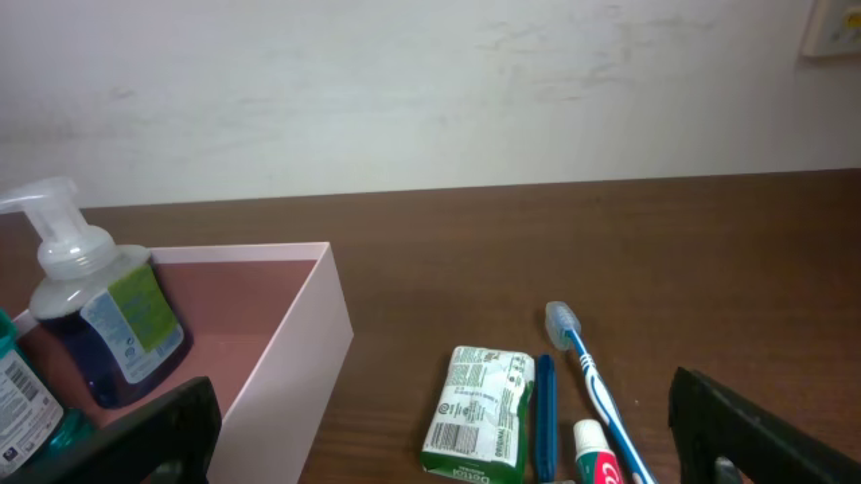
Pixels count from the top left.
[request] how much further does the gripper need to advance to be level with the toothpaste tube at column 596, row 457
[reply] 9.0 cm
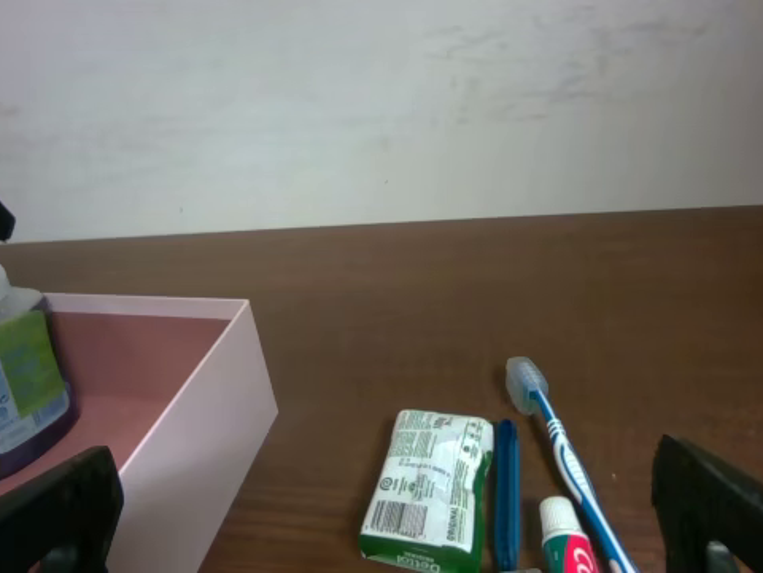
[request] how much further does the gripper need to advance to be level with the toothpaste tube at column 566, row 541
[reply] 9.0 cm
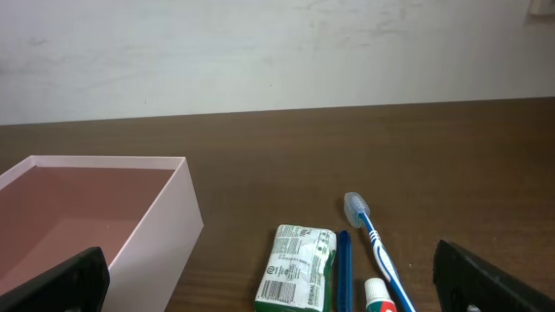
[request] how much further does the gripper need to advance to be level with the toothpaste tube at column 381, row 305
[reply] 9.0 cm
